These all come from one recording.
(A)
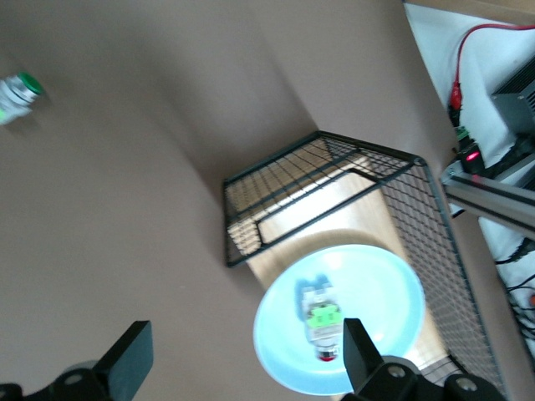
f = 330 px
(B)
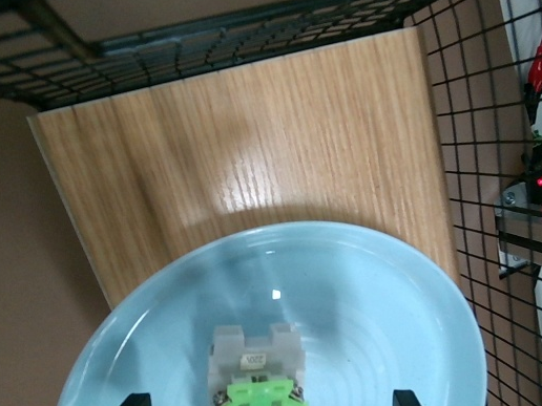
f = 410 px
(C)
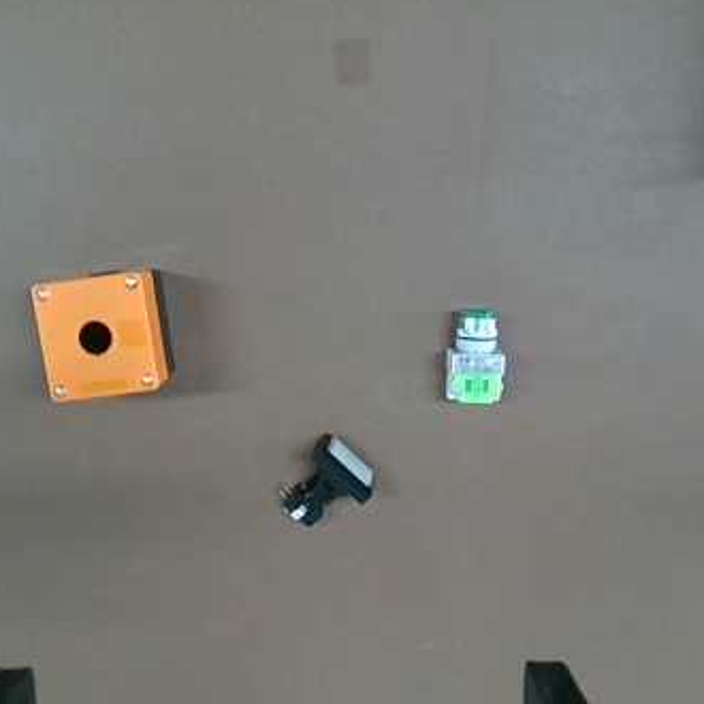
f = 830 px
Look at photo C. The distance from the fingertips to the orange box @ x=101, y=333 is 408 millimetres.
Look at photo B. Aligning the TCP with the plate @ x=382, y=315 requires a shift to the right.
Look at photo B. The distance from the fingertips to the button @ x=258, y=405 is 10 millimetres.
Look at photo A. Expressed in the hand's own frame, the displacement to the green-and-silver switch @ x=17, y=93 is 279 millimetres left, 171 millimetres up and 219 millimetres forward.
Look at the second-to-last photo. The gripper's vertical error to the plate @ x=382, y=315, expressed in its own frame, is 28 millimetres up.
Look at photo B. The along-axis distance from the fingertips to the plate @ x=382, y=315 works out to 27 millimetres.
